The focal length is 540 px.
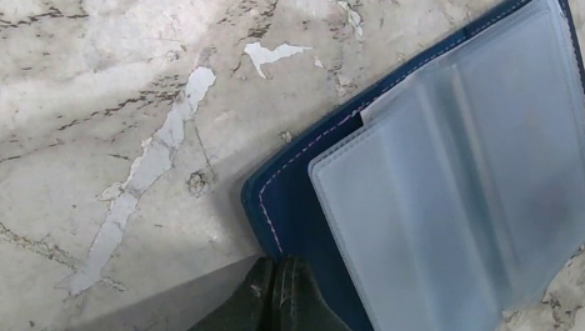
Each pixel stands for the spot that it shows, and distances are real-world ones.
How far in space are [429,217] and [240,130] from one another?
0.067 meters

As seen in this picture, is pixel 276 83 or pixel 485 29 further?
pixel 485 29

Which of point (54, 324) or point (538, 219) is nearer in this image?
point (54, 324)

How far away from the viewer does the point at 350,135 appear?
15.4 cm

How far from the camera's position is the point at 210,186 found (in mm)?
142

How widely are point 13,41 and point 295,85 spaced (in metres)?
0.071

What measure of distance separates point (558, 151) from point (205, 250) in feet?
0.472

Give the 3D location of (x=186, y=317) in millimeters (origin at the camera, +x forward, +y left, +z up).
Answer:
(140, 28, -40)

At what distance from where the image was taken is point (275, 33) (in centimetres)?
15.1

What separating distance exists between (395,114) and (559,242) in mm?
100

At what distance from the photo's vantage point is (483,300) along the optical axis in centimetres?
18.9

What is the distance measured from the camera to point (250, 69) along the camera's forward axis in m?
0.147

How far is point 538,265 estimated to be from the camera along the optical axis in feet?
0.666

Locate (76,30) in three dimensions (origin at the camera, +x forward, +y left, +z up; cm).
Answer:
(12.4, 4.8, 3.0)

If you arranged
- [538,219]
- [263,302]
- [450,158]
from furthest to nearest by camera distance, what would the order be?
[538,219], [450,158], [263,302]

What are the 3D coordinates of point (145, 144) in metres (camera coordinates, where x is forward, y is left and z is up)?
(0.133, 0.036, 0.005)

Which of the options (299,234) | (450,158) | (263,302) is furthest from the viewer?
(450,158)

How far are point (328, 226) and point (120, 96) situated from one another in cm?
6.5

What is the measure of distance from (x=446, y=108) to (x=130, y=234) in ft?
0.343

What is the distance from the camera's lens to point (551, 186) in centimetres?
20.5

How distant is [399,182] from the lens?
0.162 m

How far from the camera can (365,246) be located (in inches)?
6.06

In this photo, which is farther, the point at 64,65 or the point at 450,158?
the point at 450,158
